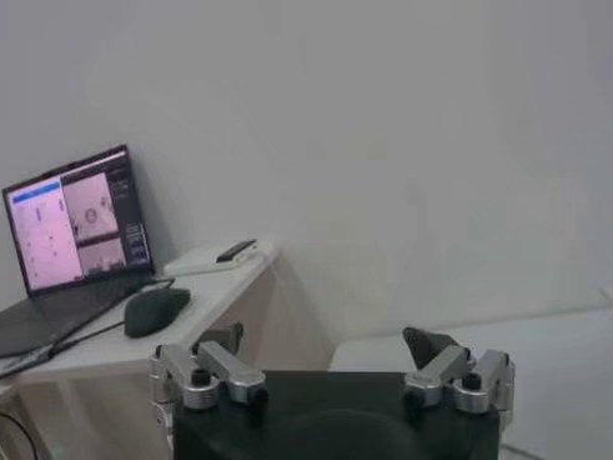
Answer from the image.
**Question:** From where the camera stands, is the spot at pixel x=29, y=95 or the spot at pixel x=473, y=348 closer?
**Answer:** spot at pixel x=473, y=348

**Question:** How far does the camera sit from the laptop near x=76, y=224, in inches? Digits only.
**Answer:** 32.0

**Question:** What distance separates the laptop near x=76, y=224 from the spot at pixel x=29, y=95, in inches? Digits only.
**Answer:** 10.6

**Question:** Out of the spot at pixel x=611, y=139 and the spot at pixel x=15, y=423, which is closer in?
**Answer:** spot at pixel x=611, y=139

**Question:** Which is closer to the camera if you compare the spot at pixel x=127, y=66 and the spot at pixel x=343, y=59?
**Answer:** spot at pixel x=343, y=59

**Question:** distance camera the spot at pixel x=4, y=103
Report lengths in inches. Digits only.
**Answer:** 32.6

